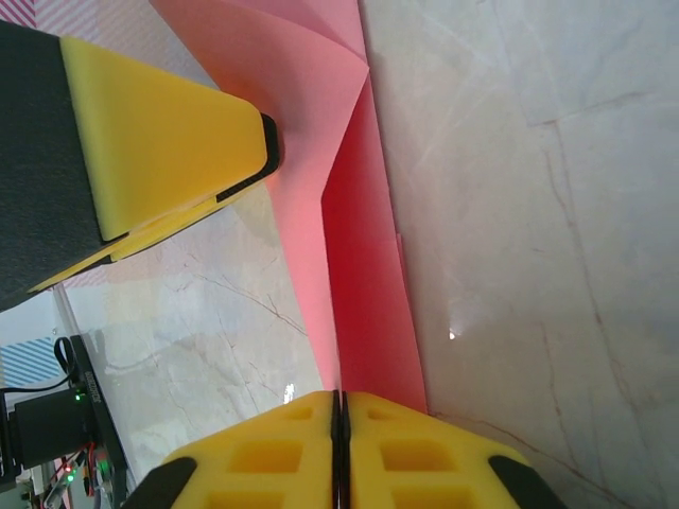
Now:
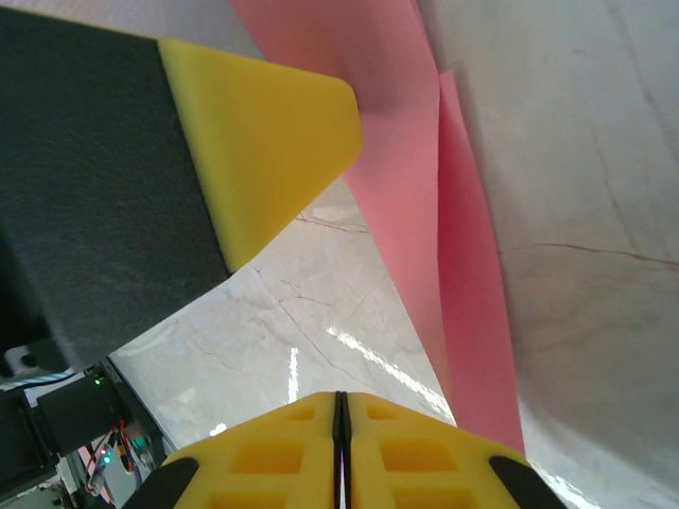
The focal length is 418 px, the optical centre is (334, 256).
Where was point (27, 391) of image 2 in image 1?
[6, 395]
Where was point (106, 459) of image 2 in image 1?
[70, 478]
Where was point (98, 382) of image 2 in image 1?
[78, 397]
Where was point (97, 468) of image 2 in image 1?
[58, 486]
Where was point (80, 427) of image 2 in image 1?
[51, 440]
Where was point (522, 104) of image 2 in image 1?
[482, 281]
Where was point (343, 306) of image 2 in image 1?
hidden
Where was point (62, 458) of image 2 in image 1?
[22, 471]
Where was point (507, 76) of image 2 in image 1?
[472, 250]
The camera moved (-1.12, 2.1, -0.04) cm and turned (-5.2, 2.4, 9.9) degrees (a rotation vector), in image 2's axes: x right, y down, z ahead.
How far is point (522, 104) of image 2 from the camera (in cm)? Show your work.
In image 1: (482, 281)
Lens distortion: small
With the camera's turn undone = (482, 281) rotated by (5.2, -2.4, -9.9) degrees = (462, 219)
Disparity in y = 219 - 104 = 115 px
Pixels from centre = 219 - 256 = -37 px
Depth = (focal length * move down - pixels from centre * move ahead) / disparity = (418 * 2.1 - (-37) * (-0.04)) / 115 = (877.8 - 1.48) / 115 = 876.32 / 115 = 7.6 cm
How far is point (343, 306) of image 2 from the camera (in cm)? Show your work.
In image 1: hidden, so can't triangulate
Estimated depth ~ 13.0 cm
